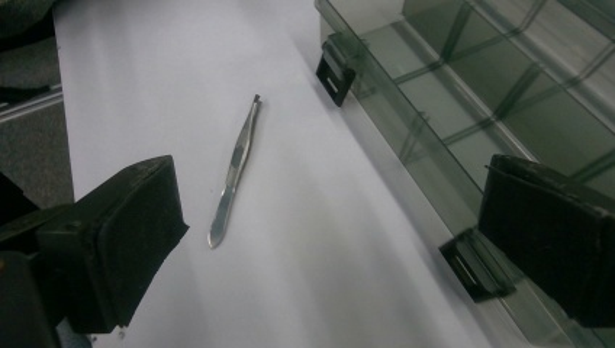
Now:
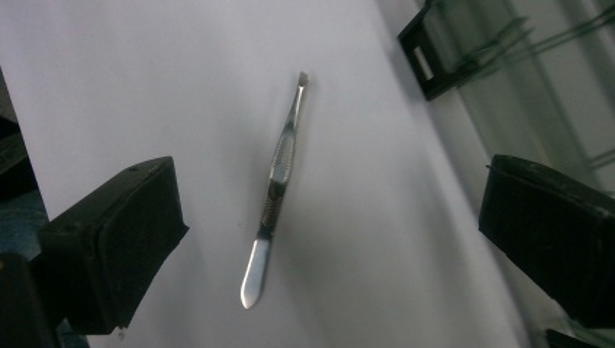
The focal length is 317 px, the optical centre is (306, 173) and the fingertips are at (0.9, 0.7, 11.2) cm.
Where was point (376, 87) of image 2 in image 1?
[306, 103]
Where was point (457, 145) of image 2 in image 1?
[363, 134]
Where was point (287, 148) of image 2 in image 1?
[246, 138]
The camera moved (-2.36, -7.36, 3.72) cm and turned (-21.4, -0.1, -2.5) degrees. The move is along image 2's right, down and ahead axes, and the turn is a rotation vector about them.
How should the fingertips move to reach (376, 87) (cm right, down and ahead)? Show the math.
In image 1: (306, 103)
Lens distortion: small
Corrected for the turn = (306, 103) rotated by (21.4, 0.1, 2.5) degrees = (313, -39)
Disparity in y = -39 - 87 = -126 px
Pixels from centre = -39 - 173 = -212 px
Depth = (focal length * move down - pixels from centre * move ahead) / disparity = (317 * (-7.36) - (-212) * 3.72) / (-126) = (-2333.12 - (-788.64)) / (-126) = -1544.48 / (-126) = 12.3 cm
Right of the camera = (x - centre x) * depth / focal length = (376 - 306) * 12.3 / 317 = 2.7 cm
Down from the camera = (y - centre y) * depth / focal length = (87 - 173) * 12.3 / 317 = -3.3 cm
Offset = (right, down, depth) - fingertips = (2.7, -3.3, 12.3) - (0.9, 0.7, 11.2) = (1.8, -4.0, 1.1) cm
Between the fingers? no
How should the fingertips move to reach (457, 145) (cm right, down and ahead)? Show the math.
In image 1: (363, 134)
Lens distortion: small
Corrected for the turn = (363, 134) rotated by (21.4, 0.1, 2.5) degrees = (376, 5)
Disparity in y = 5 - 145 = -140 px
Pixels from centre = 5 - 173 = -168 px
Depth = (focal length * move down - pixels from centre * move ahead) / disparity = (317 * (-7.36) - (-168) * 3.72) / (-140) = (-2333.12 - (-624.96)) / (-140) = -1708.16 / (-140) = 12.2 cm
Right of the camera = (x - centre x) * depth / focal length = (457 - 306) * 12.2 / 317 = 5.8 cm
Down from the camera = (y - centre y) * depth / focal length = (145 - 173) * 12.2 / 317 = -1.1 cm
Offset = (right, down, depth) - fingertips = (5.8, -1.1, 12.2) - (0.9, 0.7, 11.2) = (4.9, -1.8, 1.0) cm
Between the fingers? maybe
